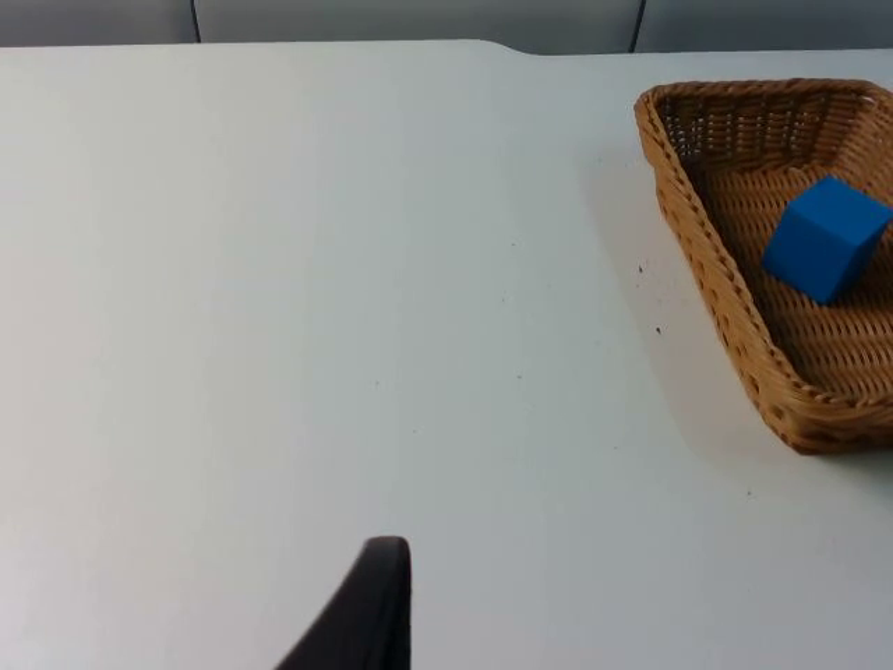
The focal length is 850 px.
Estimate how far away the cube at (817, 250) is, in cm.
50.6
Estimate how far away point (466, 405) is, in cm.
49.0
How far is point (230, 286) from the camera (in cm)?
54.4
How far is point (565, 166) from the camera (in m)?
0.64
